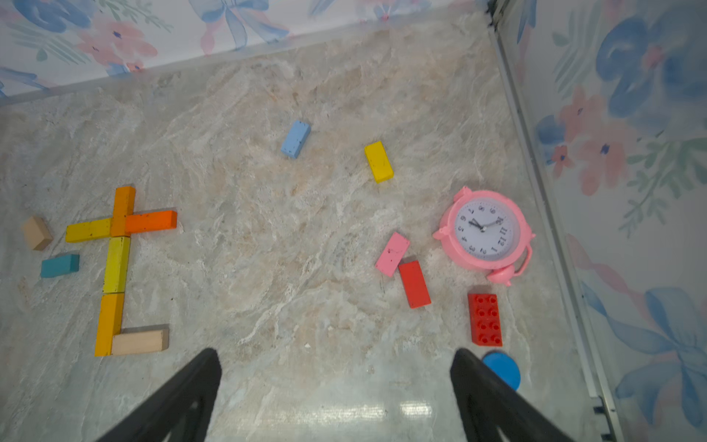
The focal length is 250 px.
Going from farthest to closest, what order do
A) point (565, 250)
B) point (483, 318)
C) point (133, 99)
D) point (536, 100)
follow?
1. point (133, 99)
2. point (536, 100)
3. point (565, 250)
4. point (483, 318)

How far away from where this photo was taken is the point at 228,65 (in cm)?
51.8

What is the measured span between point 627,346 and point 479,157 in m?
0.30

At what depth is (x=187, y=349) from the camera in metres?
0.40

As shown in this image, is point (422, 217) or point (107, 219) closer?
point (422, 217)

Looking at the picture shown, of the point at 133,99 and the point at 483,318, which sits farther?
the point at 133,99

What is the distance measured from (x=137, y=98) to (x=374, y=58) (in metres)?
0.50

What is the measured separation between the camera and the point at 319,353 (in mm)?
377

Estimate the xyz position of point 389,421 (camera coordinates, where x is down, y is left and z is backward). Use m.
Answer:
(0.263, -0.073, -0.348)

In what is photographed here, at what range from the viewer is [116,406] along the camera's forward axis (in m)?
0.39

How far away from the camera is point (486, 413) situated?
0.246 feet

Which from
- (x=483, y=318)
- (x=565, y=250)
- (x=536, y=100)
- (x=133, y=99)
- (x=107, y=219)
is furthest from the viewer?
(x=133, y=99)

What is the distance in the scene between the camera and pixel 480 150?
0.42 m

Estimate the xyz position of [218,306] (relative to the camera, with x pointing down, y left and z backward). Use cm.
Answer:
(13.2, 19.8, -41.0)

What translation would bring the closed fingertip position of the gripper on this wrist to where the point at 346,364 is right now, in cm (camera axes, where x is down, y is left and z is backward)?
(15.0, -1.3, -27.5)

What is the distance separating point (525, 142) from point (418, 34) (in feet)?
0.91

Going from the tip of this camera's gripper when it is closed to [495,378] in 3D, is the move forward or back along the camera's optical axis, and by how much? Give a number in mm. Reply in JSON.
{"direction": "back", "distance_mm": 21}

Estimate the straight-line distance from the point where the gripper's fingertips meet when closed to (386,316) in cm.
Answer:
30.5

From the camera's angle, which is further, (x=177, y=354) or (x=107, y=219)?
(x=107, y=219)

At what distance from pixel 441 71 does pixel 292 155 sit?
0.32 meters

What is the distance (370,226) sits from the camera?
412mm

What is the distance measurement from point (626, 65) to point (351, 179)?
1.171ft

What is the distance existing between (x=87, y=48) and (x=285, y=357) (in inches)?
26.95

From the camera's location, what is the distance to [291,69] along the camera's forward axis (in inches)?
19.62

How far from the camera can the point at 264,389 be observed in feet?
1.23

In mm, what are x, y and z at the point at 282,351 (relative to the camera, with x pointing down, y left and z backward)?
(189, 86, -384)

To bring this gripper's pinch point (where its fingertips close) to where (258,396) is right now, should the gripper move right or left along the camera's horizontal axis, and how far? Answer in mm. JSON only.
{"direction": "left", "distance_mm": 120}
